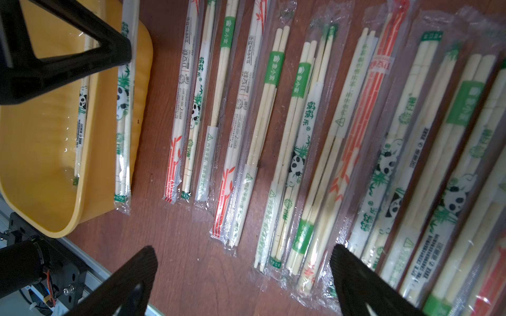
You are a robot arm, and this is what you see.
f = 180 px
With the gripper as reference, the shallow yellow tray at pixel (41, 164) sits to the left.
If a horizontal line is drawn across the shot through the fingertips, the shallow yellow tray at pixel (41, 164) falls above it.
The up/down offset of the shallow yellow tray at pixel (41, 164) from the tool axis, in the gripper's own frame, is 0.031 m down.
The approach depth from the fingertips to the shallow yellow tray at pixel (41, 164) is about 0.149 m.
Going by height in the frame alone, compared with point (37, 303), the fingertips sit higher.
